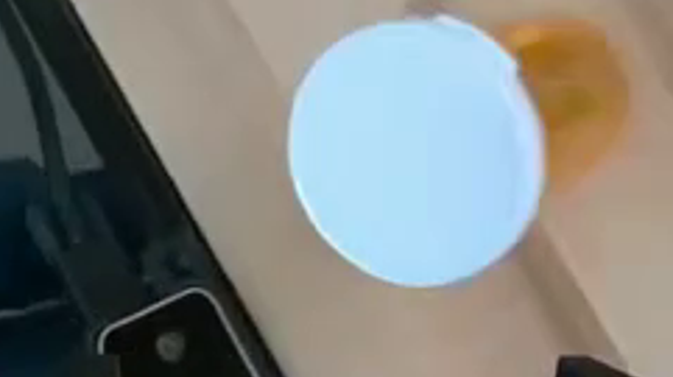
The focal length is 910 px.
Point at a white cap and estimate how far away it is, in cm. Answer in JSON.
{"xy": [411, 138], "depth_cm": 15.0}
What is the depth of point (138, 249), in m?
0.284
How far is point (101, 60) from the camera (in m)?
0.281
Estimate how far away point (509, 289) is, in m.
0.220
